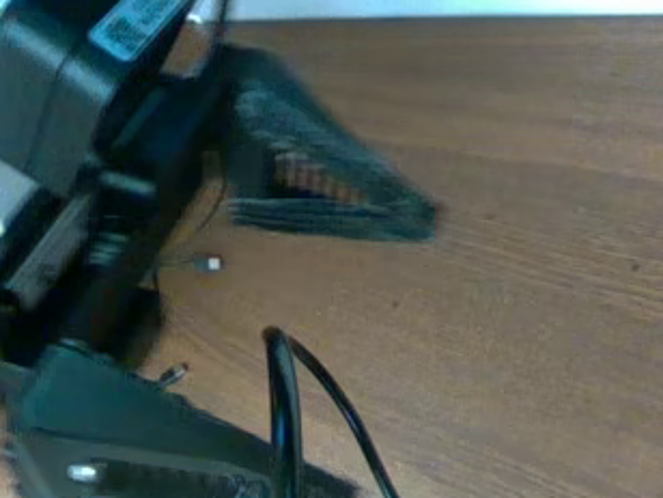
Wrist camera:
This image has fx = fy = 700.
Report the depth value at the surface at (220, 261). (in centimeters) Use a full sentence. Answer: The distance from the camera to the surface at (220, 261) comes out to 79.2 centimetres.
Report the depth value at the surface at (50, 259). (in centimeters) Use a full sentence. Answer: The distance from the camera to the surface at (50, 259) comes out to 17.3 centimetres.
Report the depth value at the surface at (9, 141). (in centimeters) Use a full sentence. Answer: The distance from the camera to the surface at (9, 141) comes out to 14.2 centimetres.
